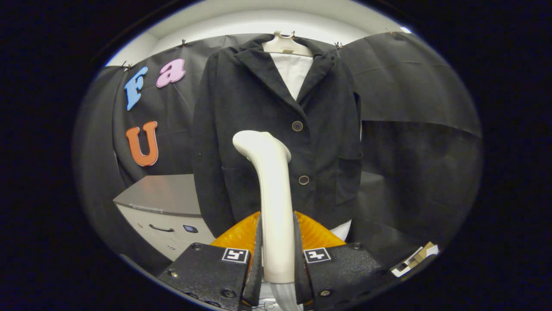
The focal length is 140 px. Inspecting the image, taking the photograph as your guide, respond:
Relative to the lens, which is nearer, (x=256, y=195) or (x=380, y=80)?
(x=256, y=195)

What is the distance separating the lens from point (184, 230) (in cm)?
26.0

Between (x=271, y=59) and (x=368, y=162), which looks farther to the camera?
(x=368, y=162)

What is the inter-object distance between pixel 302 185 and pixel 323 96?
9.30 inches

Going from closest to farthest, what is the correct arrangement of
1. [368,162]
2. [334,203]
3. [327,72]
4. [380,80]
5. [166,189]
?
[327,72] < [334,203] < [166,189] < [380,80] < [368,162]

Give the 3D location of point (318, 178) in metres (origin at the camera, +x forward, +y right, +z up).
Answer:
(0.294, 0.085, -0.053)

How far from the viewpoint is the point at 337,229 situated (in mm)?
341

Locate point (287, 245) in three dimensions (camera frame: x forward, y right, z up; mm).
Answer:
(91, 7, -83)

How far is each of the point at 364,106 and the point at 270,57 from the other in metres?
0.713

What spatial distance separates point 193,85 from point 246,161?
0.666m

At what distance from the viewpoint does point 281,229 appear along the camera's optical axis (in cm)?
10.3

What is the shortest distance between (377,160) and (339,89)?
0.693 m

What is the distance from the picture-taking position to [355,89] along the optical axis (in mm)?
310

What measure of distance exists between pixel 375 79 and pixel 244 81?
780mm

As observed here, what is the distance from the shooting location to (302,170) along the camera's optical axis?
276mm

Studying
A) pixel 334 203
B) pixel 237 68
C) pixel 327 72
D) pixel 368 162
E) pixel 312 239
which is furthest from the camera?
pixel 368 162

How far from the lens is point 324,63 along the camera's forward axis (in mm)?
254

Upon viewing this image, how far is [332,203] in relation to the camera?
317 millimetres

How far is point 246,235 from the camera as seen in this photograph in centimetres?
9.1

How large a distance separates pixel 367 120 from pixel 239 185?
80.4 cm

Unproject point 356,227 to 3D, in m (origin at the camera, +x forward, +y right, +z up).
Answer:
(0.862, 0.630, -0.657)

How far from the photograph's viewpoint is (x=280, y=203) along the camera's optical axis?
121 mm

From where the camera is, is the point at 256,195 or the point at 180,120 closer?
the point at 256,195
